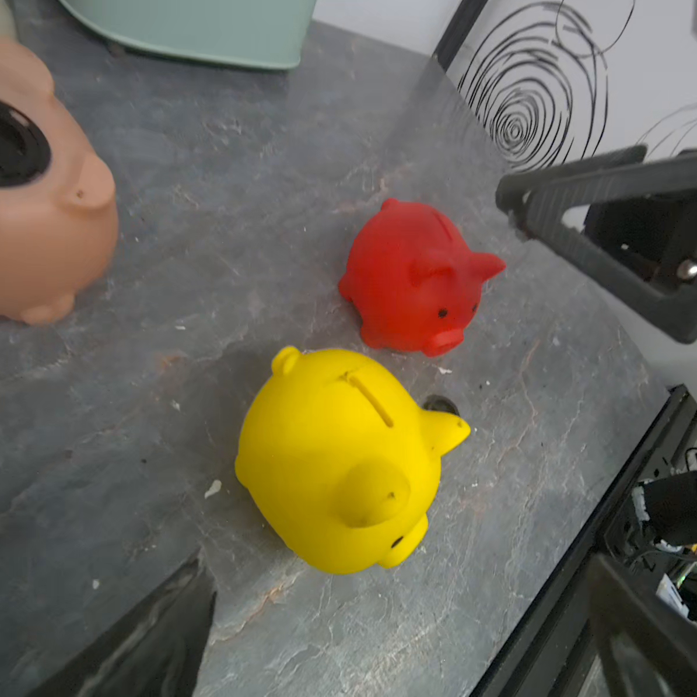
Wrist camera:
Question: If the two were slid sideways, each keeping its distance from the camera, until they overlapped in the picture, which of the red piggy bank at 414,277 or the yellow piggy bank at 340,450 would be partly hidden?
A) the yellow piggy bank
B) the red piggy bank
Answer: B

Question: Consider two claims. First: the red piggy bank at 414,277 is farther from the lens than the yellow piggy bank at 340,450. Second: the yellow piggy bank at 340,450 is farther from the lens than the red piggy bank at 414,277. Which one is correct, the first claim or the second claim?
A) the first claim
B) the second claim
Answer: A

